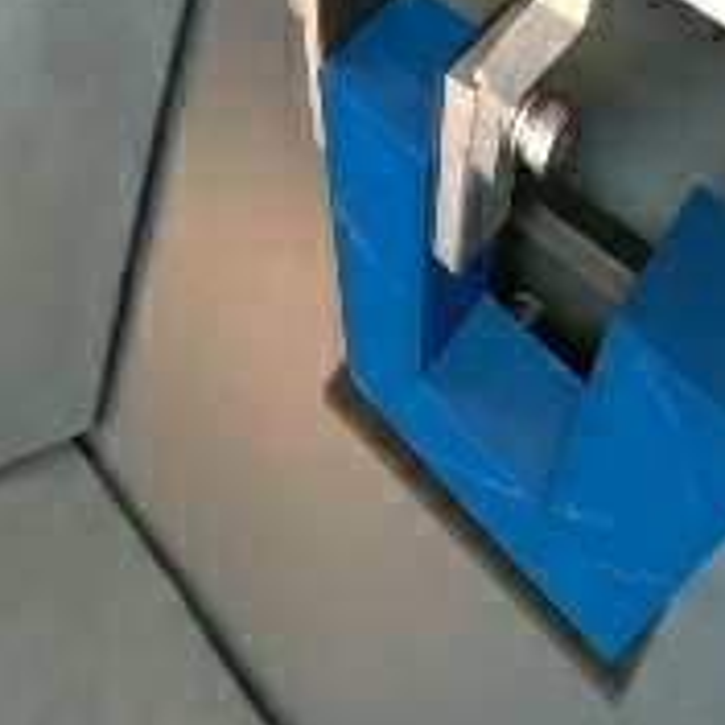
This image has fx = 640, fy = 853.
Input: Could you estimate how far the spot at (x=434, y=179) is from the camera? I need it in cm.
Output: approximately 12.5 centimeters
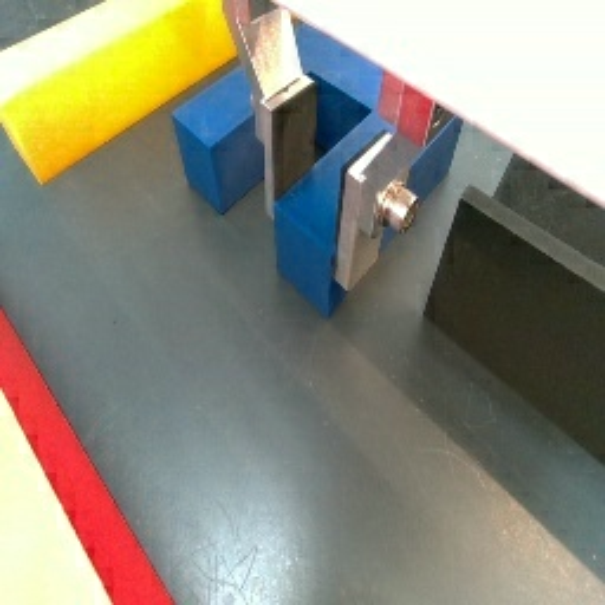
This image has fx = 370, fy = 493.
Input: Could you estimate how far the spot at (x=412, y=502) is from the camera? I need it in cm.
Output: approximately 12.2 centimeters
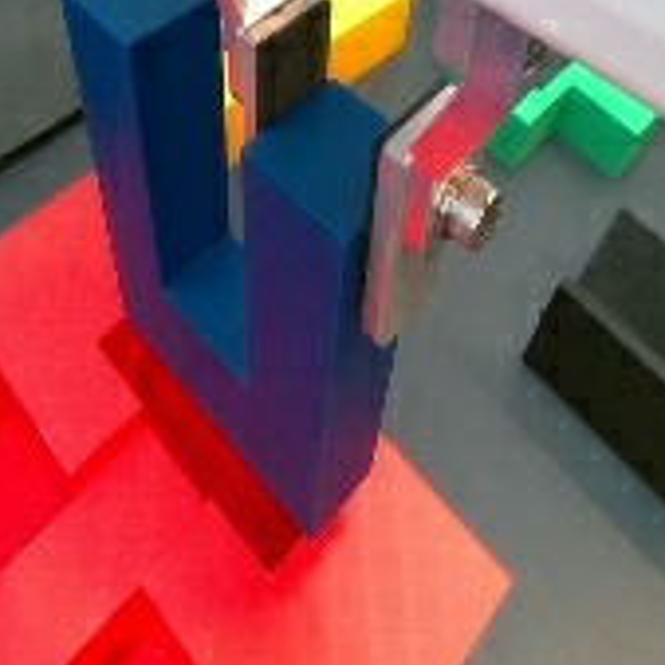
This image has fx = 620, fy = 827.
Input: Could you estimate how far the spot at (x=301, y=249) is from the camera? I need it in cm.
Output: approximately 13.3 centimeters
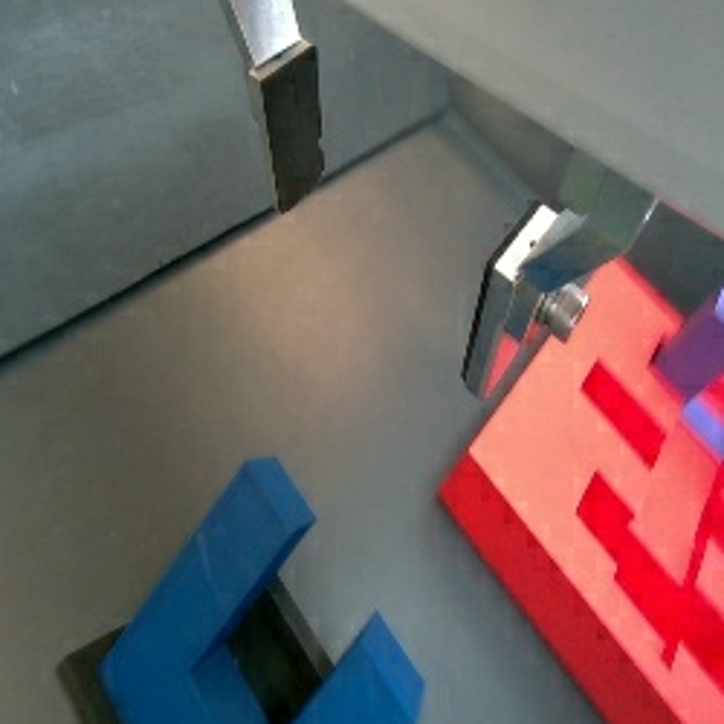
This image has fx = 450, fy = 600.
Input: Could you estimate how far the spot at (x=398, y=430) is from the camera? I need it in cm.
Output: approximately 32.5 centimeters
